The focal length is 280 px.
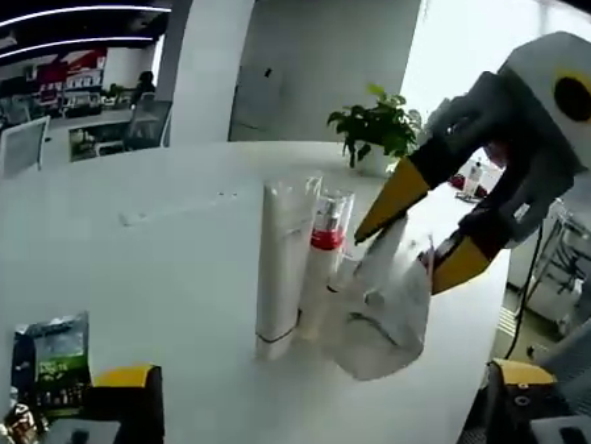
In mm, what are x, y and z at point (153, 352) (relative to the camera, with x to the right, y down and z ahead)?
(-150, 129, 236)

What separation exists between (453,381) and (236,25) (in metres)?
3.357

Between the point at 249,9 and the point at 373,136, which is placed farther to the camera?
the point at 249,9

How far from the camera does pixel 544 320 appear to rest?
139.8 cm

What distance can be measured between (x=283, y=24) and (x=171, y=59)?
60.29 inches

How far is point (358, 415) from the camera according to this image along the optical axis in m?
0.206

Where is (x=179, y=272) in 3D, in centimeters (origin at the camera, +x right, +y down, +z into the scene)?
(-16.3, 6.7, 36.1)

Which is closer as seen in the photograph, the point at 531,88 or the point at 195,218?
the point at 531,88

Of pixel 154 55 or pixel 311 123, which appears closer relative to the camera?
pixel 311 123

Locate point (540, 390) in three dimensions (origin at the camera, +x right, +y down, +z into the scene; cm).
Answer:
(7.9, 5.5, 5.1)

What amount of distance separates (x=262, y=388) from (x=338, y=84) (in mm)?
2993

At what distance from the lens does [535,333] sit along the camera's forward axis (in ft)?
4.194

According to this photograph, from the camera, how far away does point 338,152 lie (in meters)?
1.423

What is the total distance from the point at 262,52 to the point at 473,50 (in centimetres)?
261.7

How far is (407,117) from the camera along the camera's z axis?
97.3cm

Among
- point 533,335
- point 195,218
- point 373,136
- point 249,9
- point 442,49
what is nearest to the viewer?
point 195,218

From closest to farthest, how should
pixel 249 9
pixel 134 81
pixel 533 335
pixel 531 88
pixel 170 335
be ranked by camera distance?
pixel 531 88 < pixel 170 335 < pixel 533 335 < pixel 249 9 < pixel 134 81

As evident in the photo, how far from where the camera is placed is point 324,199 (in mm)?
233

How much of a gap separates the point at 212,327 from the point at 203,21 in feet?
10.016

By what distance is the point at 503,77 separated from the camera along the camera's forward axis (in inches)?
4.27

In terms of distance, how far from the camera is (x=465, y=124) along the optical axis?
122 mm

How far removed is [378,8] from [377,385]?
3197 millimetres

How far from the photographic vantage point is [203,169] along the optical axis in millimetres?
799
